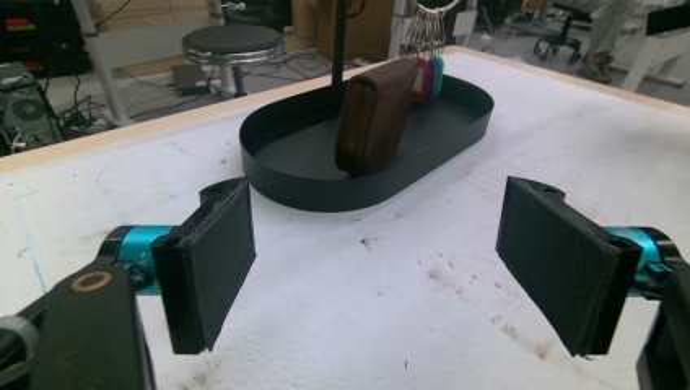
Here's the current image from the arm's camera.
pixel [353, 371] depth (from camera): 17 centimetres.
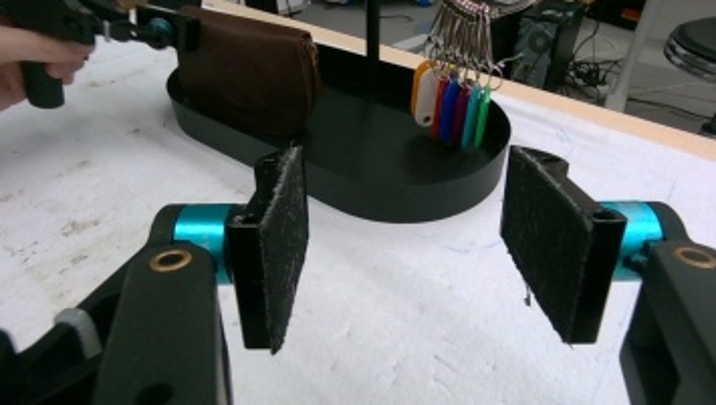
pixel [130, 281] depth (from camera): 7 centimetres.
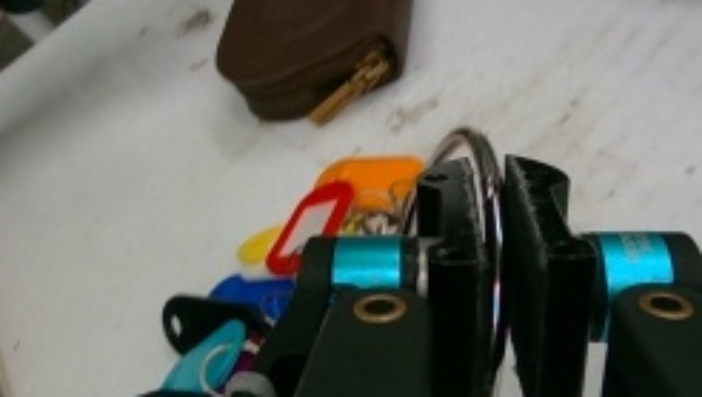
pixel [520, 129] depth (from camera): 20 centimetres.
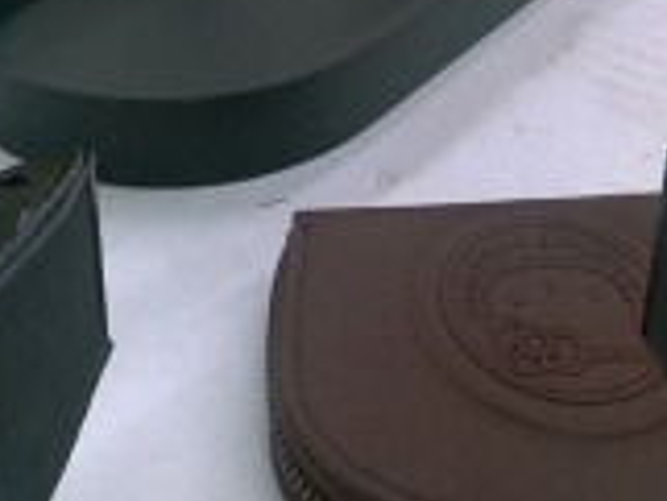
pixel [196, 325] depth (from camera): 21 centimetres.
